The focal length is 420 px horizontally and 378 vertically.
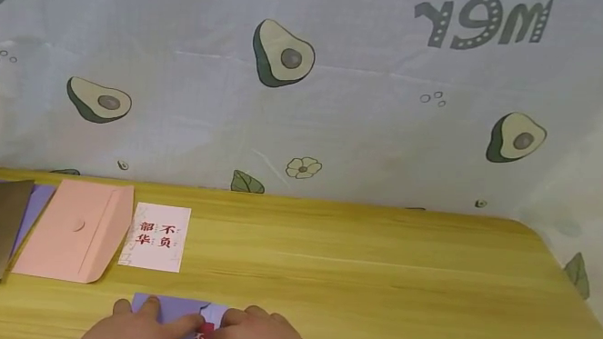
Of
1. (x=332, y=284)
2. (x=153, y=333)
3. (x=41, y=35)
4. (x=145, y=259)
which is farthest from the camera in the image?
(x=332, y=284)

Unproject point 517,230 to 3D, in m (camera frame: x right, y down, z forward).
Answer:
(0.355, 0.117, 0.836)

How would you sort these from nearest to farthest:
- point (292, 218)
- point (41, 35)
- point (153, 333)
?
point (153, 333)
point (41, 35)
point (292, 218)

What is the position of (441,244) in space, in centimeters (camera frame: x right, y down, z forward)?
(22.2, 13.8, 77.2)

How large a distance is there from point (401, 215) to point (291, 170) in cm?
21.4

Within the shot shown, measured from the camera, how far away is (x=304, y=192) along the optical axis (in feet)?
2.523

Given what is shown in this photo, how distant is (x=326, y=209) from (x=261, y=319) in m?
0.336

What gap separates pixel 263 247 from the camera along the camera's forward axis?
678 millimetres

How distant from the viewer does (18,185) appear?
2.064 feet

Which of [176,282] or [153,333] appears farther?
[176,282]

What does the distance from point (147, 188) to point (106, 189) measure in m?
0.073

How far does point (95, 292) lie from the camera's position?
1.743 feet

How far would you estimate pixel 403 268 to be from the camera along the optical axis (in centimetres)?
71.3

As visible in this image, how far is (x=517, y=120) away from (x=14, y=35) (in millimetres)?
707

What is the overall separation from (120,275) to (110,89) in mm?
301

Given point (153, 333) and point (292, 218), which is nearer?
point (153, 333)

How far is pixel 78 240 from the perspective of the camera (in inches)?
22.99

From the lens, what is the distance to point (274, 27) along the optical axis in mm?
559

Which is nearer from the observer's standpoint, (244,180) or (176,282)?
(176,282)

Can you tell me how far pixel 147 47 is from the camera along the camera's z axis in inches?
21.28

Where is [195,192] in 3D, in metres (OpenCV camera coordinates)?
(-0.184, 0.044, 0.732)

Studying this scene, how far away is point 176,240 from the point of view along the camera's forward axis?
641 millimetres

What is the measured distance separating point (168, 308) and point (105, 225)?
18.5 centimetres
